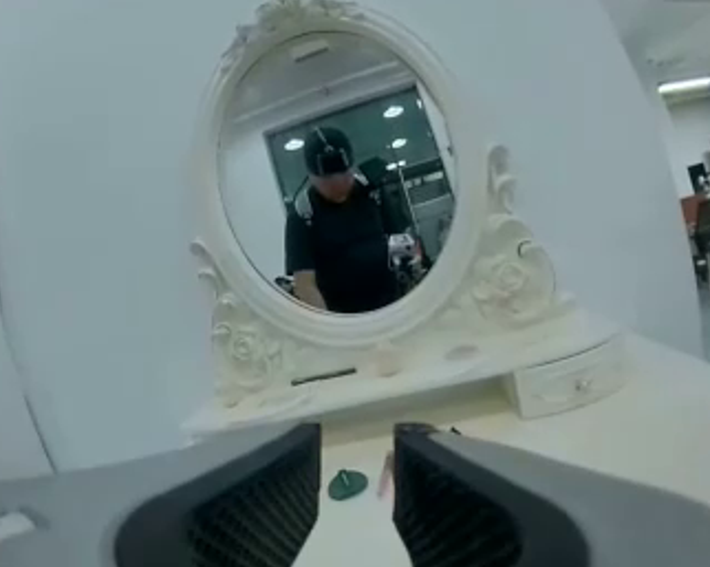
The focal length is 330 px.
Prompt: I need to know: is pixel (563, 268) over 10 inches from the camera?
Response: yes

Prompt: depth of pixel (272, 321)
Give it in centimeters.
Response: It's 61.4 centimeters away.

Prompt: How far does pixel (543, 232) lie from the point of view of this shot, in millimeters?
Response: 530 millimeters, roughly.

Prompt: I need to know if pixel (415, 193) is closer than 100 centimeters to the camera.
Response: yes

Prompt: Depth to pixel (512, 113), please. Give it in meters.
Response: Depth: 0.518 meters.

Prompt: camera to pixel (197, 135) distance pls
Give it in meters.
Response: Its depth is about 0.608 meters.

